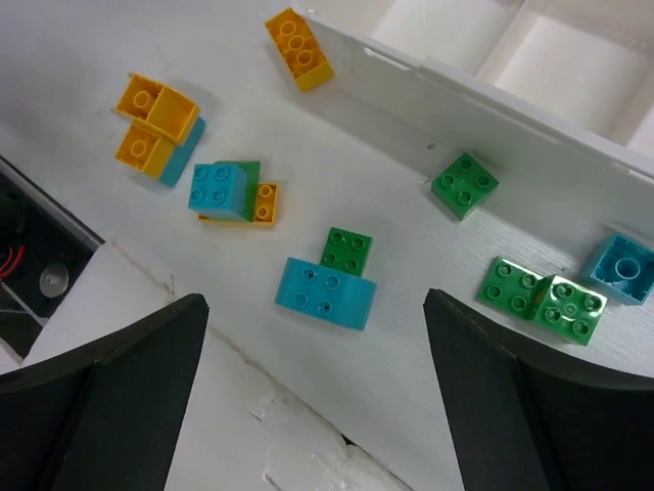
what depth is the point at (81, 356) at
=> 0.089 m.
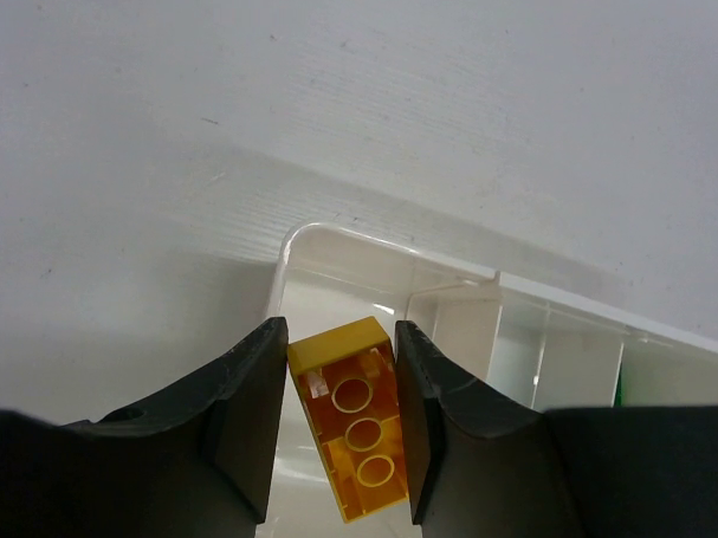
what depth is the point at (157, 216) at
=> 0.250 m.
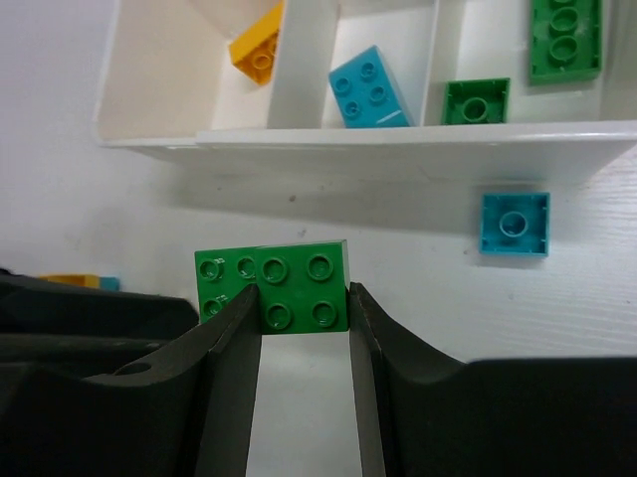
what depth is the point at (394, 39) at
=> 0.258 m.
